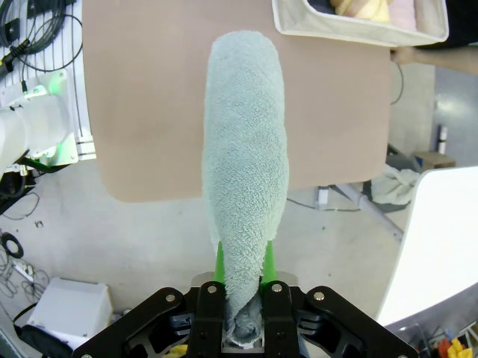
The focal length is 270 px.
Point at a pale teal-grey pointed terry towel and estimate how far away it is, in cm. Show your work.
Location: (244, 154)
Endpoints: (203, 188), (287, 188)
Apparent span = 287 - 203 = 84 px
Physical span ~ 4.7 cm
Distance from the camera = focal length * physical span / apparent span = 270 * 4.7 / 84 = 15.1 cm
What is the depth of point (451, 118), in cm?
145.5
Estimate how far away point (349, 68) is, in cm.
46.1
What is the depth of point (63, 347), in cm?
115.6
